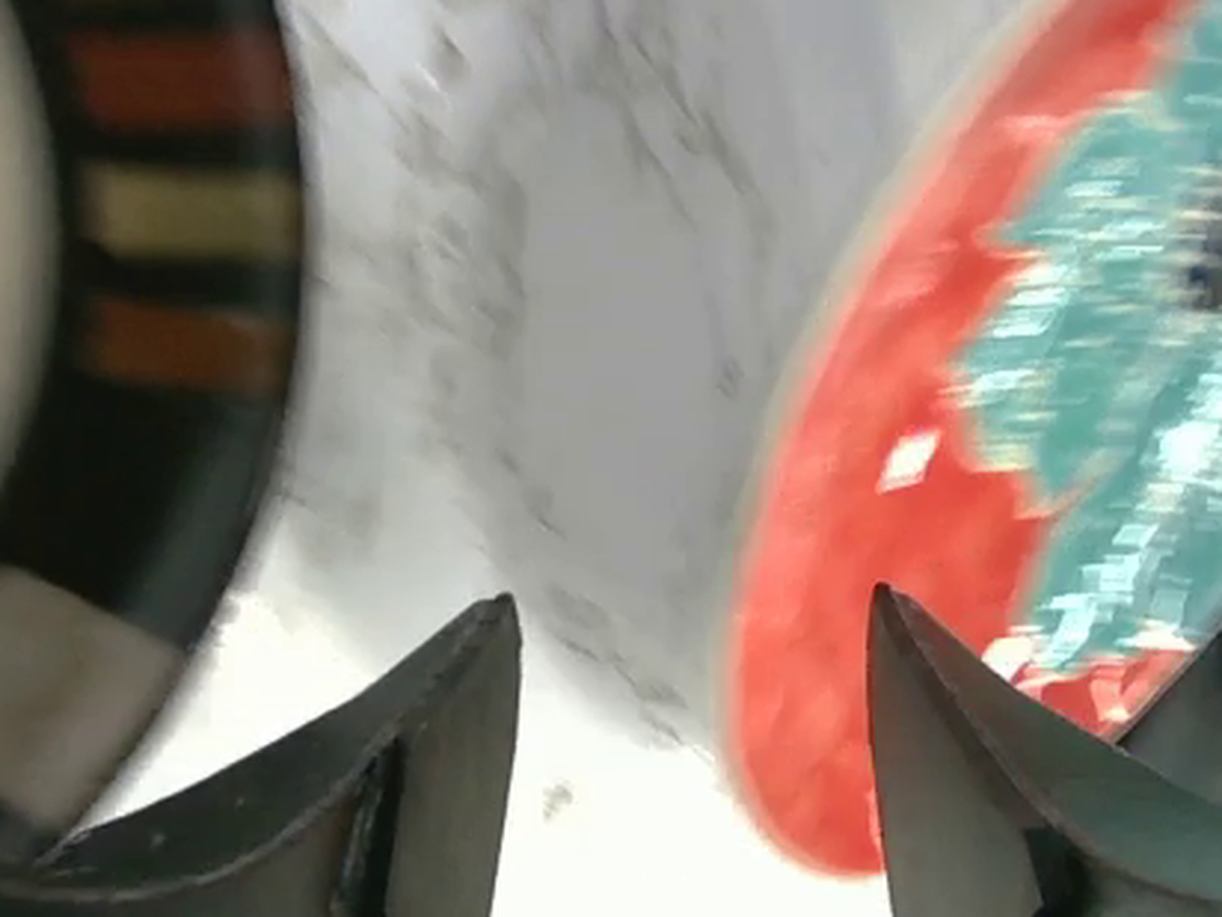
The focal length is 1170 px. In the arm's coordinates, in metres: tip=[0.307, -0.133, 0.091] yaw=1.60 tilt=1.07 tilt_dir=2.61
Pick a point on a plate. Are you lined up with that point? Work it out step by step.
Plate: at (1030, 440)
Spot straight below the gripper: (375, 569)
Gap right in the picture ≈ 0.113 m
Gap up in the picture ≈ 0.022 m
Picture right, in the arm's axes = (cos(yaw), sin(yaw)) = (cos(1.60), sin(1.60)) = (-0.029, 1.000)
Picture up, in the arm's axes = (-sin(yaw), cos(yaw)) = (-1.000, -0.029)
Move = gap right * picture right + gap up * picture up = 0.113 * (-0.029, 1.000) + 0.022 * (-1.000, -0.029) = (-0.025, 0.112) m
Goal = tip + move = (0.307, -0.133) + (-0.025, 0.112) = (0.282, -0.021) m
Distance to move = sqrt((-0.025)^2 + 0.112^2) = 0.115 m
Lined up (within 0.02 m)? 0.115 >= 0.02, so no
